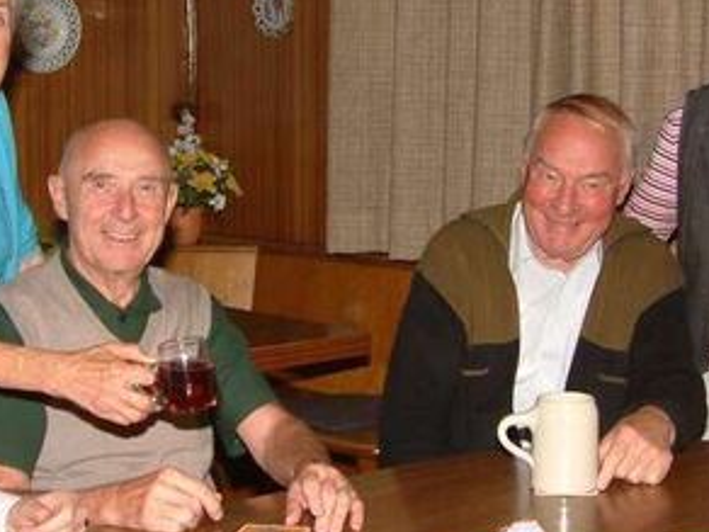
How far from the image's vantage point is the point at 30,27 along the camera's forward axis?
680cm

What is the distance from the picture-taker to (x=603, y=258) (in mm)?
3406

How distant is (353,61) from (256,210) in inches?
41.9

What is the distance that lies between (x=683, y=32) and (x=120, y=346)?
9.19ft

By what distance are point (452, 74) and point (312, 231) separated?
3.84ft

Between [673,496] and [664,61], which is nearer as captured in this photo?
[673,496]

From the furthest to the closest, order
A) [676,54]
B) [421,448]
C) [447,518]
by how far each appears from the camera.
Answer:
[676,54]
[421,448]
[447,518]

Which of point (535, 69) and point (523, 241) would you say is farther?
point (535, 69)

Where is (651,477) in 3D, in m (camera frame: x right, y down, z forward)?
(0.50, 0.36, 2.93)

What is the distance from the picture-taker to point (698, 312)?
161 inches

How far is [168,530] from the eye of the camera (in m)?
2.61

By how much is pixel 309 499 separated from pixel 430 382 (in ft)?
2.33

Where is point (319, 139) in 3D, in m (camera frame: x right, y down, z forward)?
(-0.14, -0.49, 6.64)

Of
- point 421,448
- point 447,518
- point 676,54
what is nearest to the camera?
point 447,518

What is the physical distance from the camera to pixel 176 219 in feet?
20.2

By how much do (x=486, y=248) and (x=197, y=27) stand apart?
157 inches

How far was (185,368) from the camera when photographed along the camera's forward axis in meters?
2.69

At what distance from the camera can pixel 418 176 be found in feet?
19.5

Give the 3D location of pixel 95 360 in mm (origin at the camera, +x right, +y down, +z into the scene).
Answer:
(-410, 150, 2741)

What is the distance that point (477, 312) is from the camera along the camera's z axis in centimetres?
336

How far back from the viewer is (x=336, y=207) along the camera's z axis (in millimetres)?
6220

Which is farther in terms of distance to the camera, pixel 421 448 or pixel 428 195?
pixel 428 195

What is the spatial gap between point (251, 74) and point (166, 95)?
1.63ft
